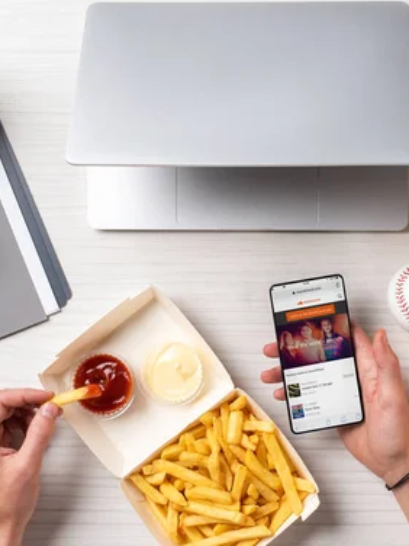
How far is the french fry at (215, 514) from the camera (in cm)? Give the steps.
Opposite edges: (185, 507), (245, 519)
Physical size ≈ 7.5 cm
Size in the image = √((245 - 185)² + (519 - 507)²) = 61 px
Focal length ≈ 620 px
Distance from the camera = focal length · physical size / size in the image = 620 · 7.5 / 61 = 76.2 cm
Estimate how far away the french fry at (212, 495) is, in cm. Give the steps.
Opposite edges: (185, 492), (232, 499)
Physical size ≈ 5.8 cm
Size in the image = √((232 - 185)² + (499 - 492)²) = 48 px
Distance from the camera = focal length · physical size / size in the image = 620 · 5.8 / 48 = 74.9 cm
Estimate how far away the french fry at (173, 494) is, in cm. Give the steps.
Opposite edges: (161, 484), (185, 506)
Physical size ≈ 4.1 cm
Size in the image = √((185 - 161)² + (506 - 484)²) = 33 px
Distance from the camera = focal length · physical size / size in the image = 620 · 4.1 / 33 = 77.0 cm
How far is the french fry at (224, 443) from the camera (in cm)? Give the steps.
Opposite edges: (215, 419), (231, 463)
Physical size ≈ 6.1 cm
Size in the image = √((231 - 215)² + (463 - 419)²) = 47 px
Distance from the camera = focal length · physical size / size in the image = 620 · 6.1 / 47 = 80.5 cm
